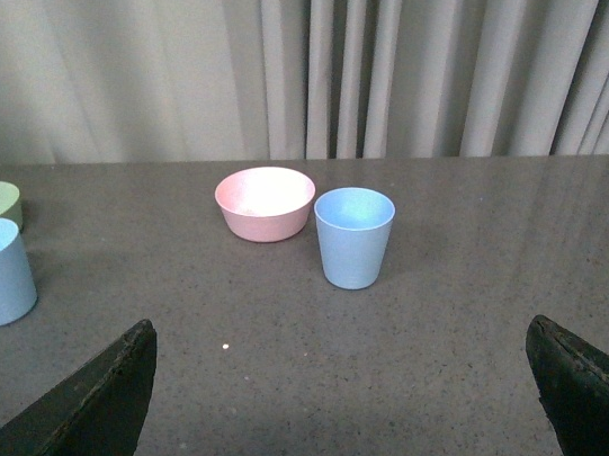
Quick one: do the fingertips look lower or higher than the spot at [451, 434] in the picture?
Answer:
Higher.
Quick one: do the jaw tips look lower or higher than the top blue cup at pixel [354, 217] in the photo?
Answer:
Lower.
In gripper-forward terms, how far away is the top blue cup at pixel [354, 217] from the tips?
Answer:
Approx. 336 millimetres.
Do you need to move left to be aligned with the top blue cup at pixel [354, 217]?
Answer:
No.
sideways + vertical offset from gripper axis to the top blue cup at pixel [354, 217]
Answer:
44 millimetres to the right, 154 millimetres down.
